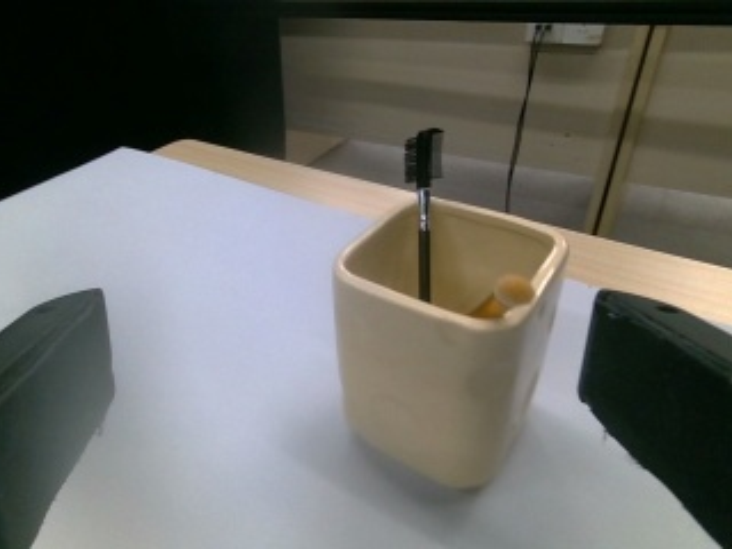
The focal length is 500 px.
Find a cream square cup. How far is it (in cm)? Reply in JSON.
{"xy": [438, 367], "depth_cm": 19.1}
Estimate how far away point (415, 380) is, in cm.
20.2
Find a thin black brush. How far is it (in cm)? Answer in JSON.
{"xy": [422, 152], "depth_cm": 24.3}
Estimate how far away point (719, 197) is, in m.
1.223
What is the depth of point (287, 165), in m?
0.630
